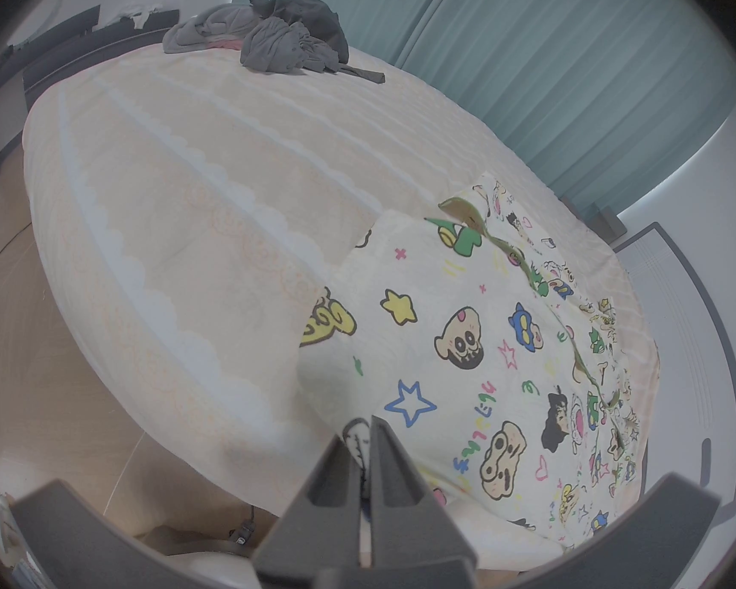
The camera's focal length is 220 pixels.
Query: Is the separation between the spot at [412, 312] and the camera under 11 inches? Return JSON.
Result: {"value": true}
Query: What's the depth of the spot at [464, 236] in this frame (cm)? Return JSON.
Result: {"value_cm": 15.2}
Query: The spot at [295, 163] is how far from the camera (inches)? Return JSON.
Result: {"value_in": 6.1}
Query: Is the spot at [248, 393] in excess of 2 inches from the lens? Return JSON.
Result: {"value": true}
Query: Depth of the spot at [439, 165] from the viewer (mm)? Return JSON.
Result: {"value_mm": 268}
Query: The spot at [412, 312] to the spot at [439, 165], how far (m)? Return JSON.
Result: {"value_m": 0.247}
